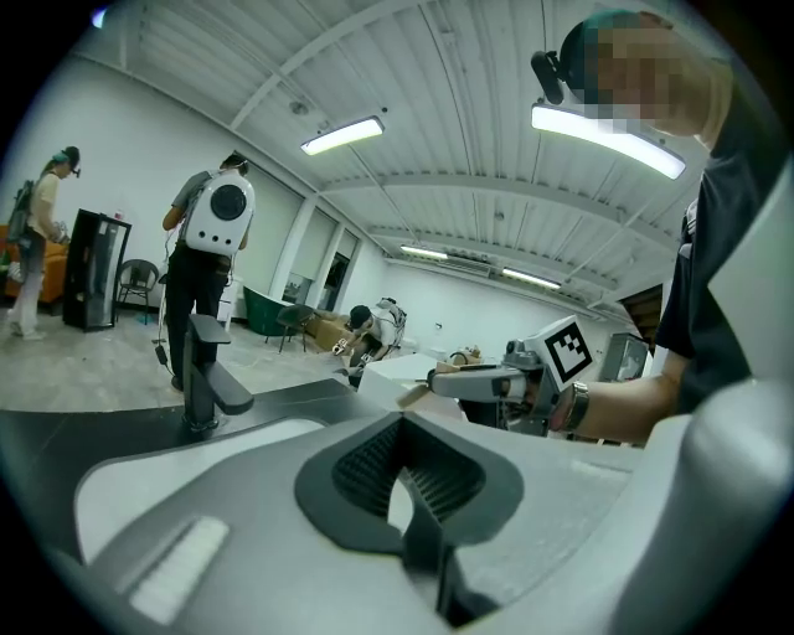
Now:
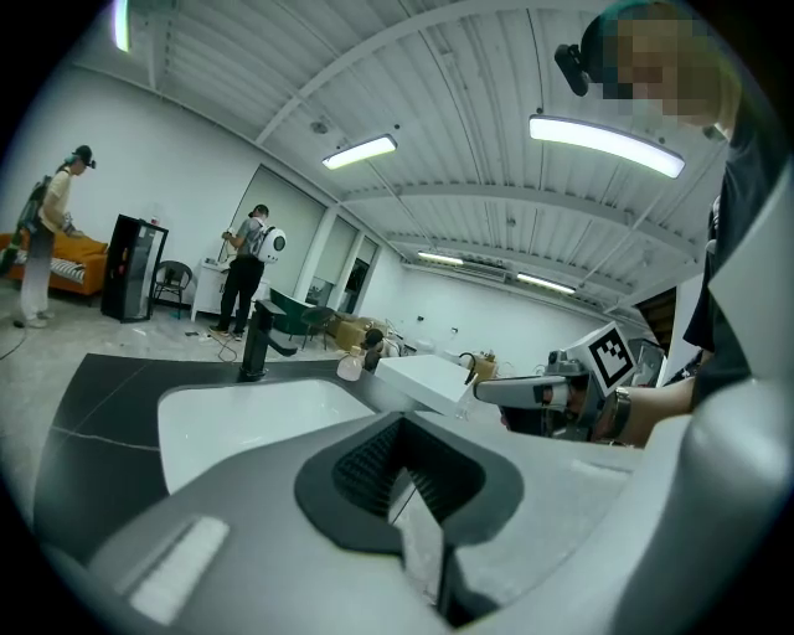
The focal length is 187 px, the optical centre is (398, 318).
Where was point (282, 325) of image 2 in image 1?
[257, 326]
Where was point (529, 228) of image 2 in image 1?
[517, 223]
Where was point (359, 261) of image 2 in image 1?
[338, 255]
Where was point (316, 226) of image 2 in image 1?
[293, 218]
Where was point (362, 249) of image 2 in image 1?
[342, 243]
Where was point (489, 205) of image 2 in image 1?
[478, 197]
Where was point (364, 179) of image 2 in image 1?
[345, 167]
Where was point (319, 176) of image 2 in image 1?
[297, 164]
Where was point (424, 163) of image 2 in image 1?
[412, 150]
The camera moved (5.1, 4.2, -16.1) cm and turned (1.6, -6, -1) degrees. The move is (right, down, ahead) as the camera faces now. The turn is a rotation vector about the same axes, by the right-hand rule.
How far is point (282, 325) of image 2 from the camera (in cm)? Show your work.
In image 1: (257, 326)
Lens distortion: too large to triangulate
Estimated depth ≈ 286.1 cm
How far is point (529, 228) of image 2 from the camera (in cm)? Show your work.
In image 1: (517, 223)
Lens distortion: too large to triangulate
Estimated depth ≈ 235.8 cm
